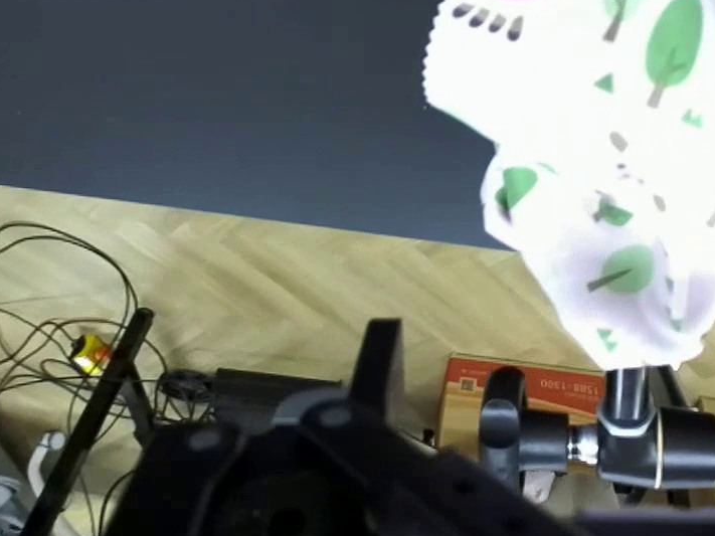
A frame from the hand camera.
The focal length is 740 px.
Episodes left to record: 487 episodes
1. Determine whether the surface at (418, 403) is positioned farther from the camera than the surface at (144, 149). (Y/N)
Y
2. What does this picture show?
A downward view past a dark tabletop to a wood-patterned floor with tangled cables and a cardboard box, with a printed white cloth and black equipment in the foreground.
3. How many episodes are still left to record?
487 episodes
4. Is the surface at (261, 420) more distant from the camera than 100 centimeters? (Y/N)
Y
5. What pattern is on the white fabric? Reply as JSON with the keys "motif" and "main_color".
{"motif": "trees", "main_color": "green"}
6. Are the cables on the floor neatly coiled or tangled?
The cables are lying in a loose tangle.
7. Where along the depth axis is the point at (667, 451), counting from the camera?
around 33.2 centimeters
8. Is the cloth at (642, 119) nearer than 10 centimeters to the camera or not? (Y/N)
N
